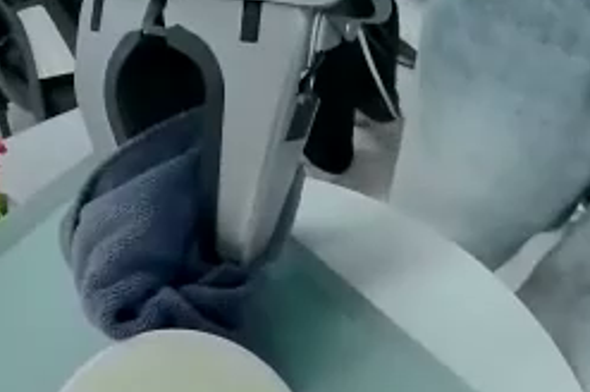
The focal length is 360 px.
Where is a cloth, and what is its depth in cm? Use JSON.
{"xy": [142, 266], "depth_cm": 10.9}
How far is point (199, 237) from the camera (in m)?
0.125
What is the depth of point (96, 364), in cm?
11.1
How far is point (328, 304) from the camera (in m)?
0.207
